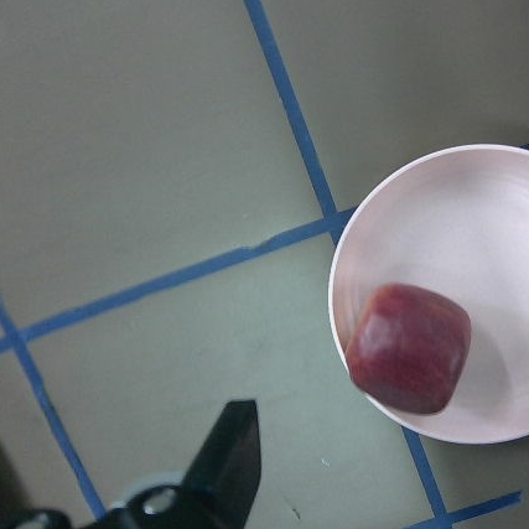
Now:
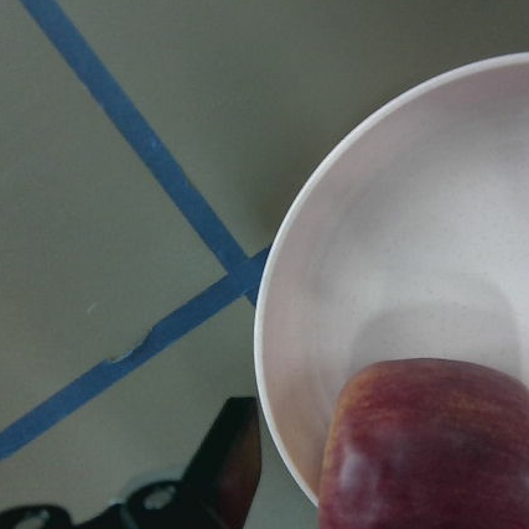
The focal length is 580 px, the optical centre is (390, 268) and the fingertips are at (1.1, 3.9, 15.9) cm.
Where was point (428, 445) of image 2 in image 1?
[413, 319]
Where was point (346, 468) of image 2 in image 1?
[370, 322]
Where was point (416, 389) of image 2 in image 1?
[412, 295]
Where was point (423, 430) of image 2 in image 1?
[412, 311]
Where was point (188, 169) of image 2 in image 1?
[320, 156]
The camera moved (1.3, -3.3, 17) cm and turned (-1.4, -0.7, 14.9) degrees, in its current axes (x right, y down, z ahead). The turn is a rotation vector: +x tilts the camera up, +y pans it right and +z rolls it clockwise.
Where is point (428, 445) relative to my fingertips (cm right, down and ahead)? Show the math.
Match in image 1: (413, 319)
Lens distortion: small
Corrected for the turn = (413, 319) rotated by (1.4, 0.7, -14.9) degrees = (430, 296)
Shift in y = 296 - 445 = -149 px
Pixels from centre = 296 - 268 = 28 px
Depth = (focal length * move down - pixels from centre * move ahead) / shift = (580 * (-3.3) - 28 * 17) / (-149) = (-1914 - 476) / (-149) = -2390 / (-149) = 16.0 cm
Right of the camera = (x - centre x) * depth / focal length = (428 - 390) * 16.0 / 580 = 1.0 cm
Down from the camera = (y - centre y) * depth / focal length = (445 - 268) * 16.0 / 580 = 4.9 cm
Offset = (right, down, depth) - fingertips = (1.0, 4.9, 16.0) - (1.1, 3.9, 15.9) = (-0.1, 1.0, 0.1) cm
Between the fingers? maybe
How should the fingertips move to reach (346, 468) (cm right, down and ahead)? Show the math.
Match in image 1: (370, 322)
Lens distortion: small
Corrected for the turn = (370, 322) rotated by (1.4, 0.7, -14.9) degrees = (390, 310)
Shift in y = 310 - 468 = -158 px
Pixels from centre = 310 - 268 = 42 px
Depth = (focal length * move down - pixels from centre * move ahead) / shift = (580 * (-3.3) - 42 * 17) / (-158) = (-1914 - 714) / (-158) = -2628 / (-158) = 16.6 cm
Right of the camera = (x - centre x) * depth / focal length = (346 - 390) * 16.6 / 580 = -1.3 cm
Down from the camera = (y - centre y) * depth / focal length = (468 - 268) * 16.6 / 580 = 5.7 cm
Offset = (right, down, depth) - fingertips = (-1.3, 5.7, 16.6) - (1.1, 3.9, 15.9) = (-2.4, 1.8, 0.7) cm
Between the fingers? no
